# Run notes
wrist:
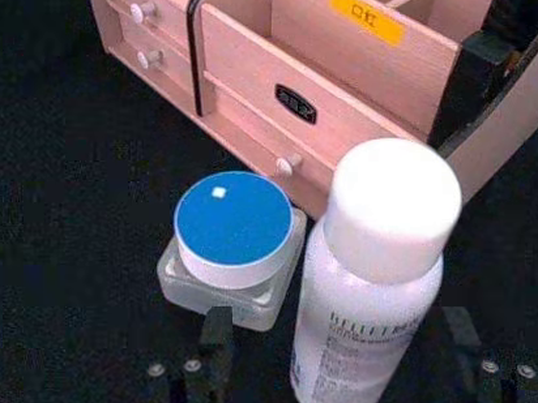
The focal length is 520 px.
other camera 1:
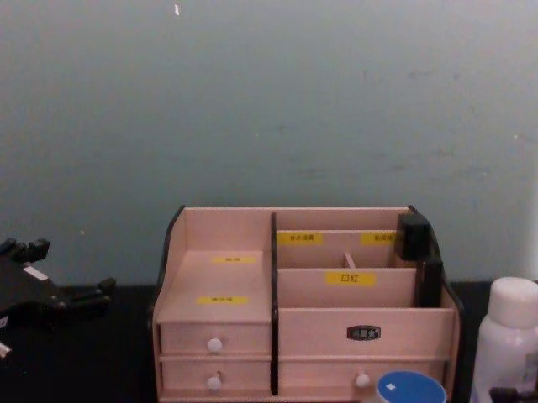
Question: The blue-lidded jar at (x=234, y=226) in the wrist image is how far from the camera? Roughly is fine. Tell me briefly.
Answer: Depth: 235 mm.

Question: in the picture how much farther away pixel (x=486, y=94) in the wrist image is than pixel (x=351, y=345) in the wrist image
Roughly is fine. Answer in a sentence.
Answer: Pixel (x=486, y=94) in the wrist image is farther by 50 mm.

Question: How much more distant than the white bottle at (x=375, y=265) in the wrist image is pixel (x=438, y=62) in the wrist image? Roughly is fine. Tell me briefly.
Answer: Roughly 112 mm farther from the camera.

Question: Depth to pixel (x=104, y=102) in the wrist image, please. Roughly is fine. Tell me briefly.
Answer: 361 mm.

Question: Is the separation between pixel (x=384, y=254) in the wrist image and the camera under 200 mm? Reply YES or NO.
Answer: YES

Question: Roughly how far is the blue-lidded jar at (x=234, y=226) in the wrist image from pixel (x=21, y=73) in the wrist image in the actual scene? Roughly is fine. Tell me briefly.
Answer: 239 mm or so.

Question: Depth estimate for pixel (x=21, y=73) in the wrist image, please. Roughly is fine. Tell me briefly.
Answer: Maybe 377 mm.

